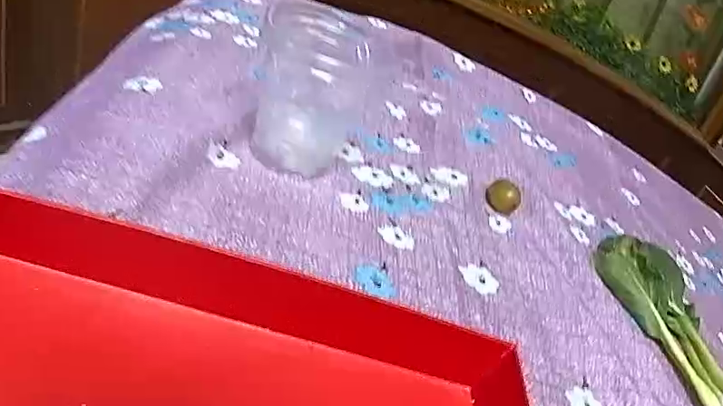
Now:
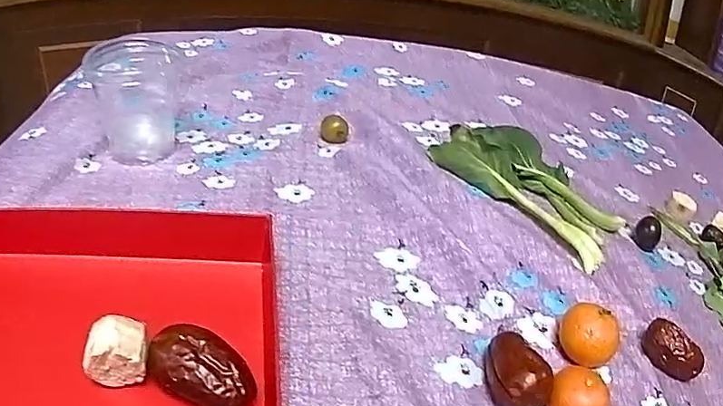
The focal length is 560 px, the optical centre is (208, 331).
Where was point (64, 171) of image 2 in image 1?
[194, 158]
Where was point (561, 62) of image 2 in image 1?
[617, 132]
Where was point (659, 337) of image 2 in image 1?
out of view
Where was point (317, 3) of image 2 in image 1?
out of view
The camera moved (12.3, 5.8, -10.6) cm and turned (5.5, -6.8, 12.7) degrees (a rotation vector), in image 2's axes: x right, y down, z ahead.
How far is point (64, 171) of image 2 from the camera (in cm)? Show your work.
Same point in image 1: (194, 158)
Lens distortion: too large to triangulate
Estimated depth: about 41.4 cm
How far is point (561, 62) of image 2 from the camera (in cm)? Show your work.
Same point in image 1: (617, 132)
Lens distortion: too large to triangulate
Estimated depth: about 111.5 cm
